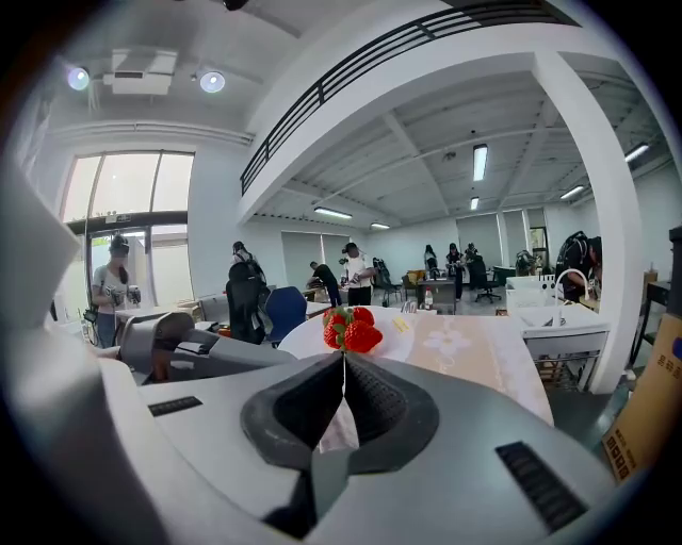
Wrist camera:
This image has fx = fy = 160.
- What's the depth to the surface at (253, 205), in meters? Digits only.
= 2.72
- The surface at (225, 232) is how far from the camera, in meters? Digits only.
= 3.22
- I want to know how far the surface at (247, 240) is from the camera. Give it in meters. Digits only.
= 3.63
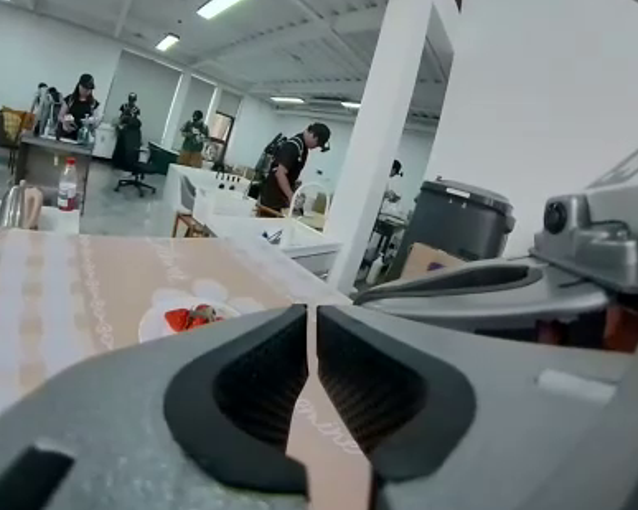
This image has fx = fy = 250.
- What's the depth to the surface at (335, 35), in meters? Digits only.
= 2.06
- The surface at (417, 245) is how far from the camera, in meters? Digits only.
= 1.28
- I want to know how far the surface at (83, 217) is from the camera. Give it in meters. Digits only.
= 2.10
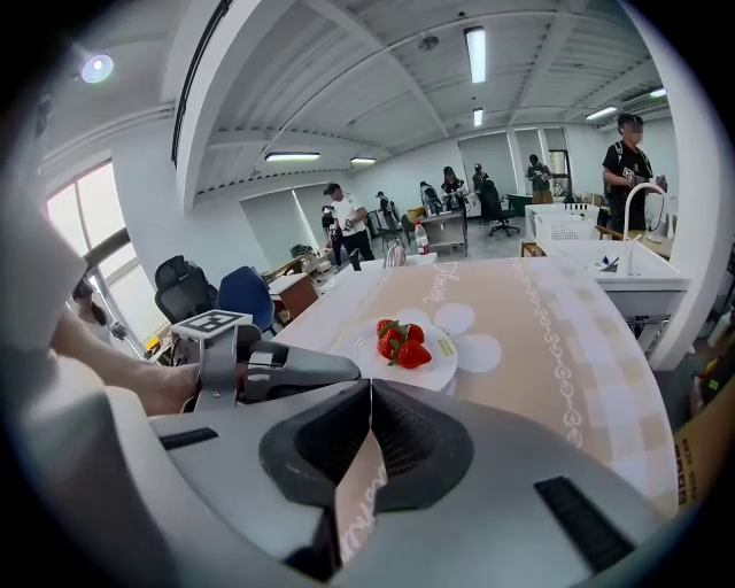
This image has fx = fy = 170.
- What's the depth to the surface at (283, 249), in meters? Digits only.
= 4.00
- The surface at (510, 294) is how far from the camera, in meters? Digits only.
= 0.24
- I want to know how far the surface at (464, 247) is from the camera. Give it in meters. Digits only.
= 2.79
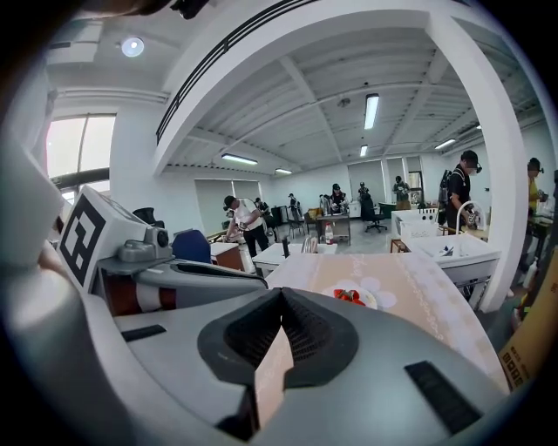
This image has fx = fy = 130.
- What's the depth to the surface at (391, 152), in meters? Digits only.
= 3.85
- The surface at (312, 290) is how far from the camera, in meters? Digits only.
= 0.37
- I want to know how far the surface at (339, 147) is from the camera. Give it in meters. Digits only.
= 3.89
